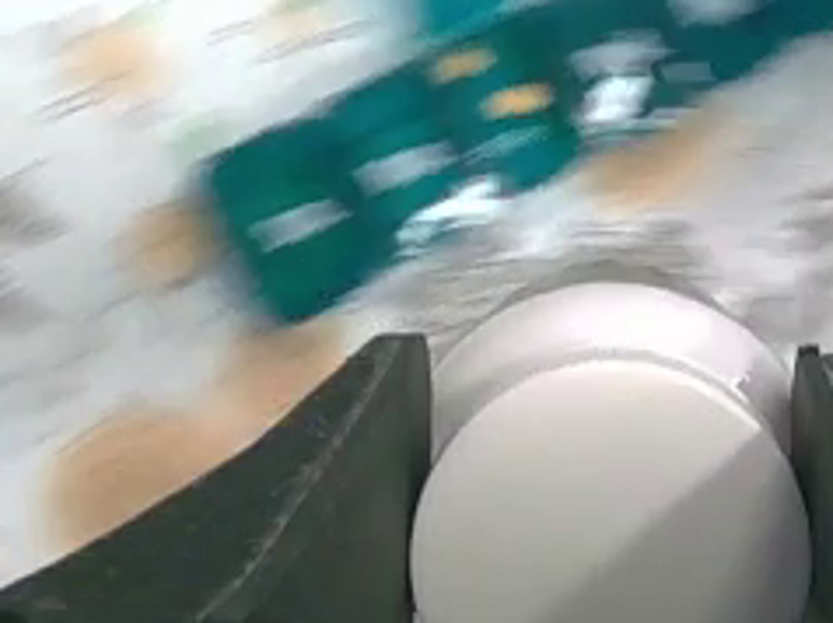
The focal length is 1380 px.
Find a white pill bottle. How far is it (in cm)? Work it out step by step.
Location: (610, 526)
Opposite edges: (418, 516), (803, 516)
Span in the image = 803 − 418 = 385 px
Actual span ≈ 3.7 cm
Depth = focal length × actual span ÷ span in the image = 1380 × 3.7 ÷ 385 = 13.3 cm
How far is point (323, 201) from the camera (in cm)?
29.5
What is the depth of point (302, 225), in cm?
29.4
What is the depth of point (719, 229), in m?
0.360
